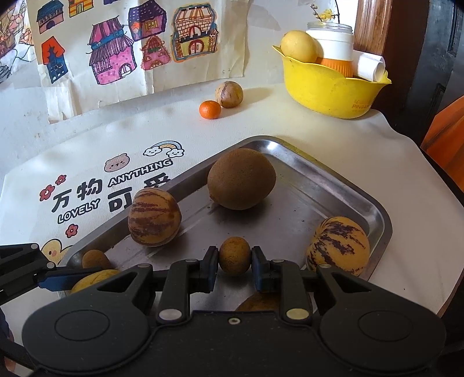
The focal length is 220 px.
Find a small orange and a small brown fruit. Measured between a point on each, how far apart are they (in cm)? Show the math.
Small orange: at (209, 109), depth ≈ 31.4 cm
Small brown fruit: at (235, 259), depth ≈ 12.9 cm
Difference across the image ≈ 18.0 cm
Depth difference = 31.4 − 12.9 = 18.5 cm
Distance = √(difference across the image² + depth difference²) = √(18.0² + 18.5²) = 25.8 cm
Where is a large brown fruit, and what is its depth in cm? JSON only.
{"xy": [242, 183], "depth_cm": 19.2}
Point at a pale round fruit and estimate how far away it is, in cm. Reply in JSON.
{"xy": [229, 90], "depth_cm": 33.0}
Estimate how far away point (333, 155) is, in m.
0.28
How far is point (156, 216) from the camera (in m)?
0.16
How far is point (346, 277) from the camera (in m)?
0.08
